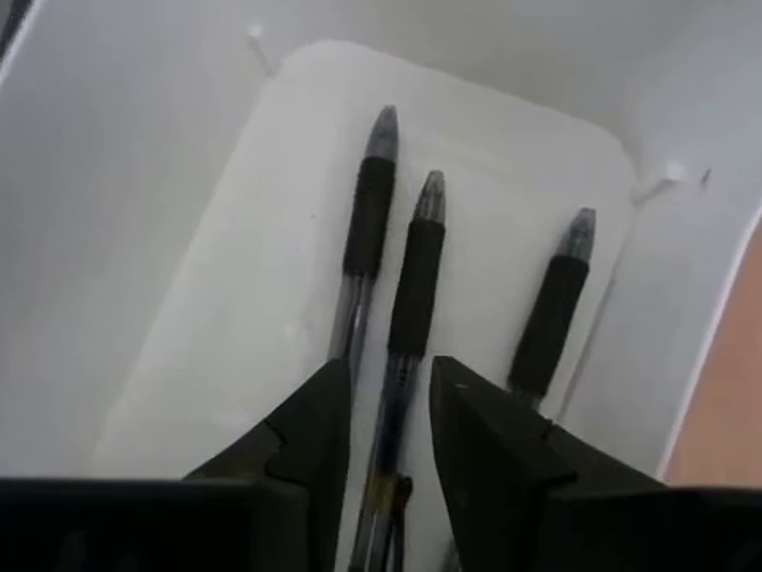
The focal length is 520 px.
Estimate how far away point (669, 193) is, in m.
0.139
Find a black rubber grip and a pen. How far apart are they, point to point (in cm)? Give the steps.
Black rubber grip: at (375, 185), depth ≈ 15.3 cm
Pen: at (421, 267), depth ≈ 14.8 cm
Gap across the image ≈ 2.8 cm
Depth gap = 15.3 - 14.8 = 0.5 cm
Distance = √(gap across the image² + depth gap²) = √(2.8² + 0.5²) = 2.8 cm
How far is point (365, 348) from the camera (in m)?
0.153
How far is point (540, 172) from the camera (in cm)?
15.7
